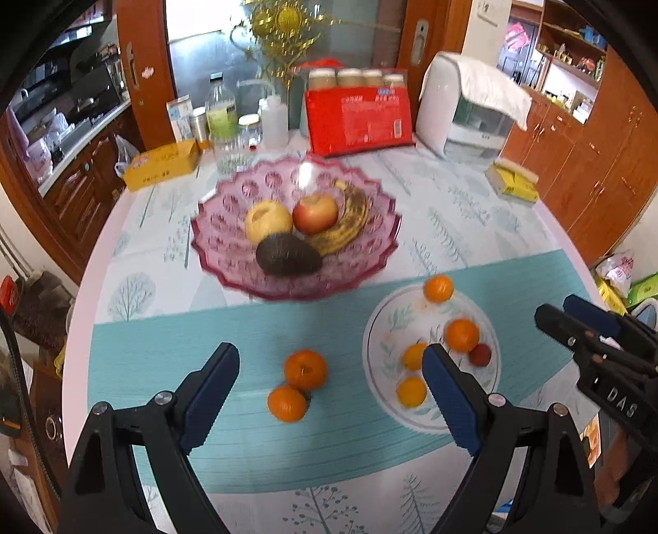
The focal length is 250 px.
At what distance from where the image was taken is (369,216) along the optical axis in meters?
0.356

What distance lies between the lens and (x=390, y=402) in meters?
0.255

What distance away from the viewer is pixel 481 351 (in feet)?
0.865

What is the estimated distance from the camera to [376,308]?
321mm

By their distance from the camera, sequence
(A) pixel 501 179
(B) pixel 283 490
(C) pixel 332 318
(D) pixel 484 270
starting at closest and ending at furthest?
(B) pixel 283 490
(C) pixel 332 318
(D) pixel 484 270
(A) pixel 501 179

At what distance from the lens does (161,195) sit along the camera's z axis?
1.419ft

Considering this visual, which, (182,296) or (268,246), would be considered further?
(182,296)

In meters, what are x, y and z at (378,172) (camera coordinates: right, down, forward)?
(0.110, -0.227, 0.499)

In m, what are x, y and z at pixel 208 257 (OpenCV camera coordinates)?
(-0.140, -0.025, 0.275)

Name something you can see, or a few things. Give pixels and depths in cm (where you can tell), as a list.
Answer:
- red apple [315, 213]: 33.4 cm
- avocado [288, 254]: 28.6 cm
- yellow apple [268, 222]: 31.5 cm
- banana [349, 230]: 33.2 cm
- pink glass bowl [370, 246]

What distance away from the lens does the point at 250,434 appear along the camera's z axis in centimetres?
22.6

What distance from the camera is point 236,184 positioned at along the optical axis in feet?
1.191

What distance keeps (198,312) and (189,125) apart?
18.88 inches

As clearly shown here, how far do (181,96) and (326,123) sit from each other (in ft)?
1.354

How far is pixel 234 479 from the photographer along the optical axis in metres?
0.192

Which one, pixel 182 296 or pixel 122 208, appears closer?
pixel 182 296

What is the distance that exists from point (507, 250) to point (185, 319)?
563 mm

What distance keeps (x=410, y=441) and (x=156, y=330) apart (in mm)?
345
